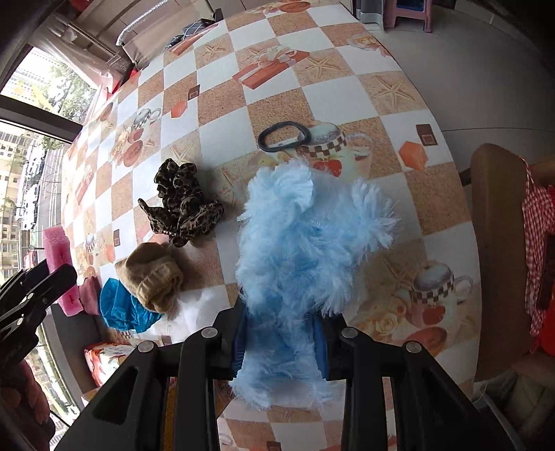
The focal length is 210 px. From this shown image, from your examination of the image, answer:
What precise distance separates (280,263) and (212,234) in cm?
14.8

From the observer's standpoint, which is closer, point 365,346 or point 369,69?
point 365,346

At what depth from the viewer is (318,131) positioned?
0.192 meters

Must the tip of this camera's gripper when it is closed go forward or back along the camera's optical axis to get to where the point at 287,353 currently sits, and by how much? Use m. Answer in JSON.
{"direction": "back", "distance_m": 0.039}

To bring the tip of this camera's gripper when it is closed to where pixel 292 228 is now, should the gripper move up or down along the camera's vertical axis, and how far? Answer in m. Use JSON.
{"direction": "up", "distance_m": 0.040}

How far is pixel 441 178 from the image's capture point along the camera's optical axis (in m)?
0.160

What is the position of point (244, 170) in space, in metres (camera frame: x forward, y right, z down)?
(0.211, -0.037, -0.068)

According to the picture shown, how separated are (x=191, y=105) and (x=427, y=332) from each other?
38.8cm

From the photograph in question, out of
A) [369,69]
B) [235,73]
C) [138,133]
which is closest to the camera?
[369,69]

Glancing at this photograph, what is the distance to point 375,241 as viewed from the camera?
7.7cm

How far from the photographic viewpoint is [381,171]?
0.580 ft

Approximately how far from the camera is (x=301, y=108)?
0.197 metres

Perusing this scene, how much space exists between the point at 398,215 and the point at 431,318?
0.352 feet

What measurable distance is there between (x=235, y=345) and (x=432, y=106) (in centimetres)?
108.0

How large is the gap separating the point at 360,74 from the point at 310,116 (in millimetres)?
89

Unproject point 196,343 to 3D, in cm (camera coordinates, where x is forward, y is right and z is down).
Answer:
(7.0, -3.2, 4.0)

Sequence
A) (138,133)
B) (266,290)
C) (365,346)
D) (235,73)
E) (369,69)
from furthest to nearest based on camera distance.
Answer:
(138,133) → (235,73) → (369,69) → (266,290) → (365,346)

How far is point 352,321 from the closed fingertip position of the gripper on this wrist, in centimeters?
9.3

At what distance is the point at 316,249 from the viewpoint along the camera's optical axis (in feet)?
0.279

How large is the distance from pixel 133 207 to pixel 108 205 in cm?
8.2

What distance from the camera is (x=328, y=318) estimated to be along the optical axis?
0.086 meters

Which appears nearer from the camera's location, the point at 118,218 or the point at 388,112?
the point at 388,112

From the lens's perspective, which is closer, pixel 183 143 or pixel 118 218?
pixel 183 143

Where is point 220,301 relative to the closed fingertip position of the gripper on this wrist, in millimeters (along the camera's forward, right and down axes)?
(83, -64, 31)

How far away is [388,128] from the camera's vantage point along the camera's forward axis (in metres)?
0.174

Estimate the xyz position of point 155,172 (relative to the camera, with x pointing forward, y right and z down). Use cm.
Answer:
(24.3, -16.6, -8.7)

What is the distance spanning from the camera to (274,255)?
88mm
